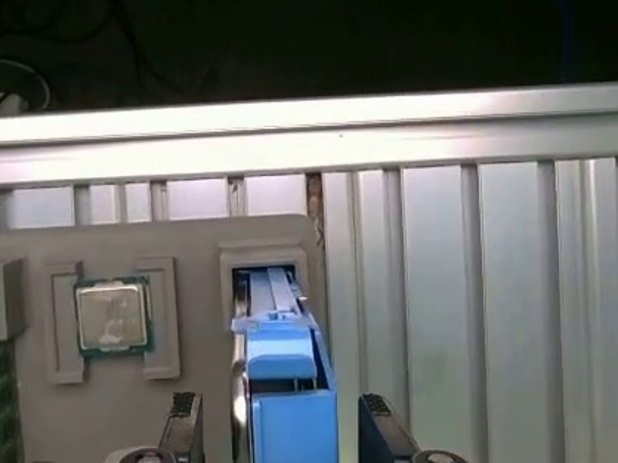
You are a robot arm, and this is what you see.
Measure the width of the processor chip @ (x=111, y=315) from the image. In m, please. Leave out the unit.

0.035

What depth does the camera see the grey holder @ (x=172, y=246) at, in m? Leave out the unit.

0.292

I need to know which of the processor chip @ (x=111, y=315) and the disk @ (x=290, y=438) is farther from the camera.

processor chip

